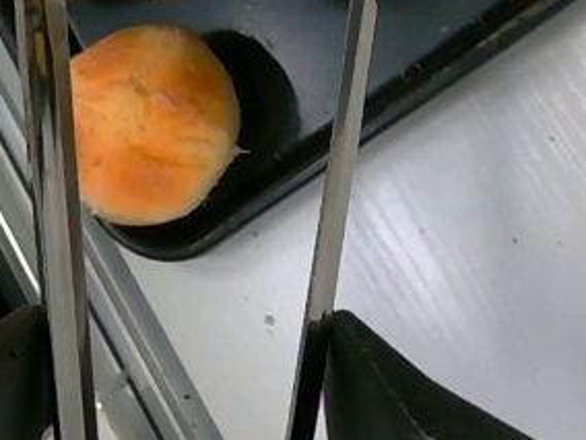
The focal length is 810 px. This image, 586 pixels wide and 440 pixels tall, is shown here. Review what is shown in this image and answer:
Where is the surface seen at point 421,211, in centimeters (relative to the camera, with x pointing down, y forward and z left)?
(-0.3, 25.6, -3.9)

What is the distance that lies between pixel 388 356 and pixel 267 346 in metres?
0.177

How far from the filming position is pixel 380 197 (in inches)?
10.30

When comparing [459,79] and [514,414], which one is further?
[514,414]

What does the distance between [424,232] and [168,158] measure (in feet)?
0.272

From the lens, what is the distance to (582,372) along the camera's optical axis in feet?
0.786

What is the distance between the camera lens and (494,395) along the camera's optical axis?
253mm

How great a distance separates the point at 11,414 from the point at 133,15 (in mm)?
207

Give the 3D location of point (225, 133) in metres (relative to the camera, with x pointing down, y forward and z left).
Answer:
(-0.027, 0.256, 0.022)

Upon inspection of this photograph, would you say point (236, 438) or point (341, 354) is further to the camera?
point (236, 438)

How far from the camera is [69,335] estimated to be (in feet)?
0.431

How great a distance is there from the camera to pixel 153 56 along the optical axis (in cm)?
25.4

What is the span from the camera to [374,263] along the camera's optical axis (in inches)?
10.46

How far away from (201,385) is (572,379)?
134 millimetres

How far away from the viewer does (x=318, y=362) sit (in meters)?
0.141

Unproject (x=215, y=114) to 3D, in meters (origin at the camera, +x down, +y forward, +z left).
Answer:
(-0.033, 0.254, 0.025)

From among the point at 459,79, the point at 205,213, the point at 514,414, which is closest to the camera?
the point at 459,79

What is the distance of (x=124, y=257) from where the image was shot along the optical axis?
315 mm

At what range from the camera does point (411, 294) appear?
10.28 inches

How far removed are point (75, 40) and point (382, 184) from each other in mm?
139

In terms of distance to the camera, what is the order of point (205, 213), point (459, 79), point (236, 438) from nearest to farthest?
point (459, 79)
point (205, 213)
point (236, 438)

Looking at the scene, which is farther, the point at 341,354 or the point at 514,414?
the point at 514,414

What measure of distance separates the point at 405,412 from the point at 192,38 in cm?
19.2
